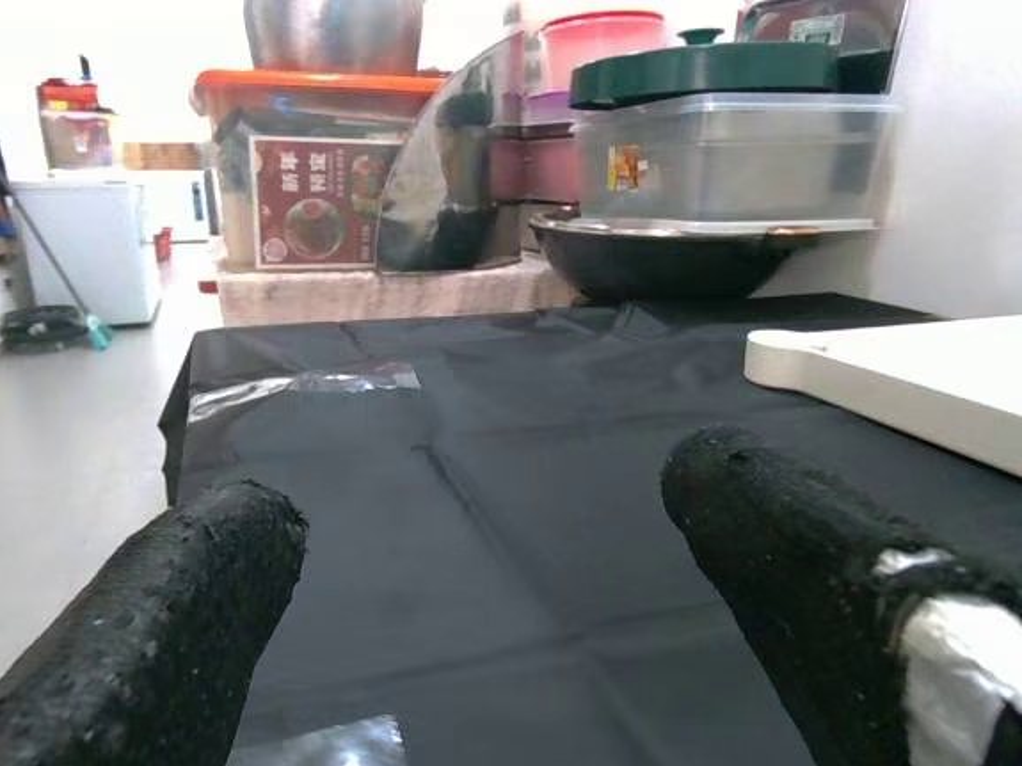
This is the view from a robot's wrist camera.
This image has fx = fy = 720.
- the green lid seen at <750, 66> depth from viewpoint: 78.0 cm
- the green lid seen at <750, 66> overall length: 29.3 cm
- grip width for the green lid seen at <750, 66>: 5.1 cm
